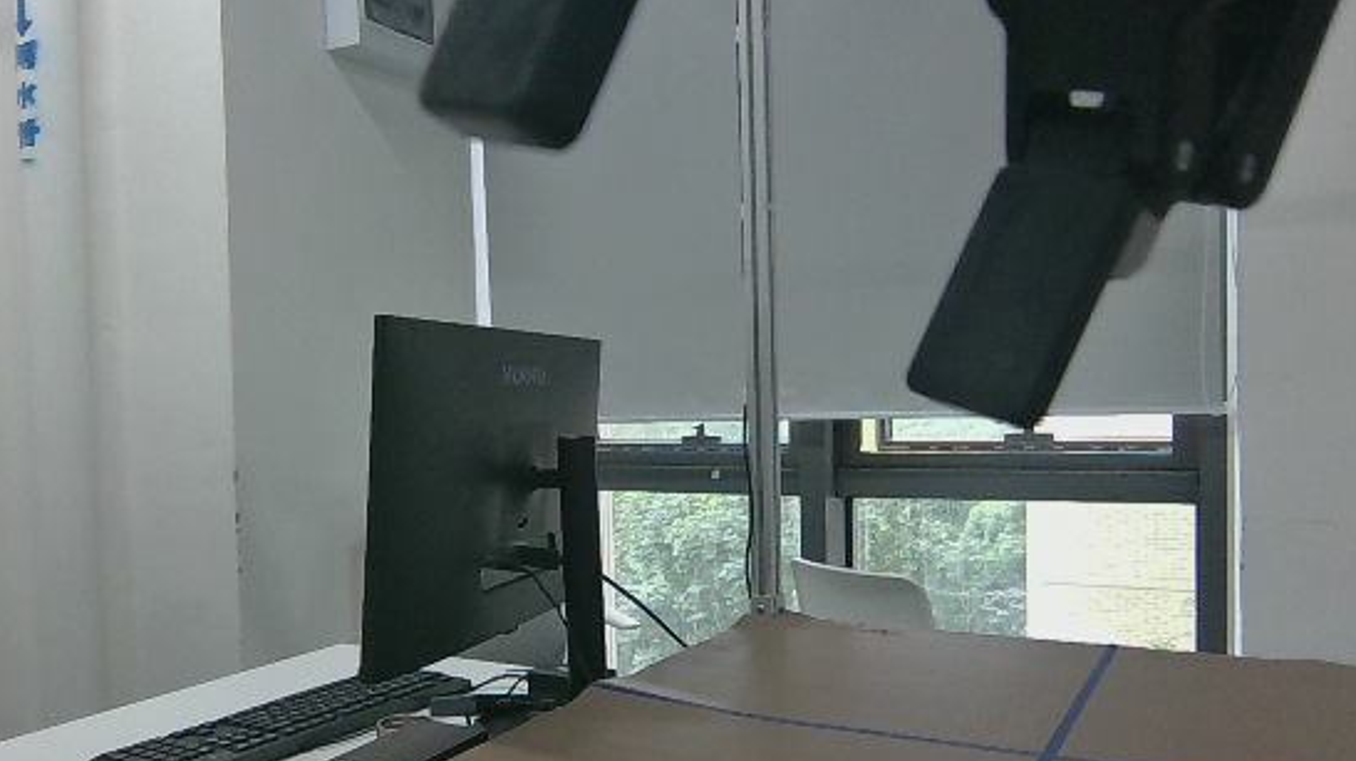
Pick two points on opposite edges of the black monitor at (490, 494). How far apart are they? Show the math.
Physical size ≈ 31.4 cm
Endpoints: (484, 639), (497, 327)
Size in pixels = √((497 − 484)² + (639 − 327)²) = 312 px
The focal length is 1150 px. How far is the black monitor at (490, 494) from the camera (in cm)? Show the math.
Distance from the camera = focal length × physical size / size in pixels = 1150 × 31.4 / 312 = 115.7 cm
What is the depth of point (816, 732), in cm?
92.3
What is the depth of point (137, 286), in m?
2.340
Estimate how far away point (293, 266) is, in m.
2.395
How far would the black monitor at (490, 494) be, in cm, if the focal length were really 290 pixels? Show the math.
Distance from the camera = focal length × physical size / size in pixels = 290 × 31.4 / 312 = 29.2 cm
